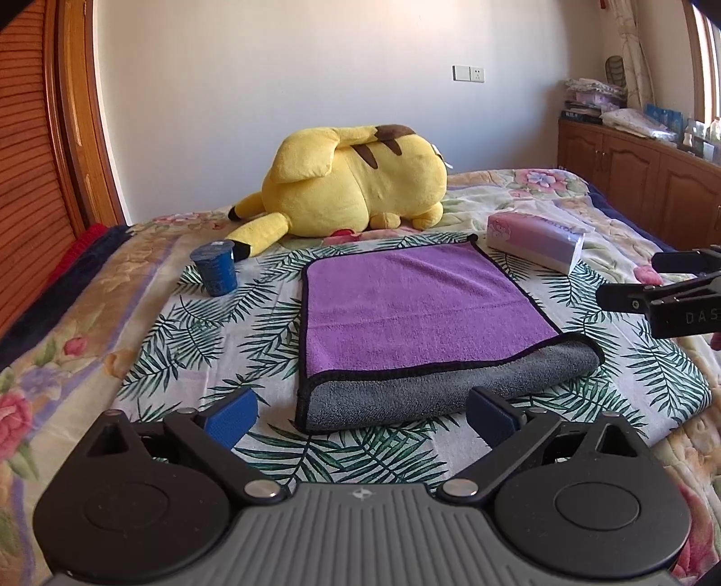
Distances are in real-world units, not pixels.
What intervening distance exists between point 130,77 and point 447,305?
1877 millimetres

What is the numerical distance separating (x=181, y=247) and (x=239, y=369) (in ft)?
1.513

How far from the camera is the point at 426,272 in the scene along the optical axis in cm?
46.1

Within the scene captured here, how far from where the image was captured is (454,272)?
0.456m

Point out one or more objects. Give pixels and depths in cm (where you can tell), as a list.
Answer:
- yellow plush toy [356,189]: 62.2 cm
- wooden headboard [32,149]
- blue cup [215,269]: 43.4 cm
- tissue pack [536,241]: 46.0 cm
- purple towel [419,307]: 39.3 cm

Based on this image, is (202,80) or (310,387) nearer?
(310,387)

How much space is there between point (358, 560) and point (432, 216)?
70.0cm

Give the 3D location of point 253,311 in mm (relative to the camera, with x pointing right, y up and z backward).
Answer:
(-143, 1, -420)

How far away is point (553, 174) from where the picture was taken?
0.909m

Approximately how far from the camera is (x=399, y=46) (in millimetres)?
1231

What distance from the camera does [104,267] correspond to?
54.7 cm

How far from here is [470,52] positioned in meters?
1.255

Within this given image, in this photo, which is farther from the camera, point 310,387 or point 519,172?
point 519,172

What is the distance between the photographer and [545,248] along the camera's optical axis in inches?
17.85

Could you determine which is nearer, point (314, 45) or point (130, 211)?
point (314, 45)

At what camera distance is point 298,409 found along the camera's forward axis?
0.834ft

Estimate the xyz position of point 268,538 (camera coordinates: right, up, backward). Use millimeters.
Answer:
(-16, -38, -45)

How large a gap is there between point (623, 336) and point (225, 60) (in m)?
1.778
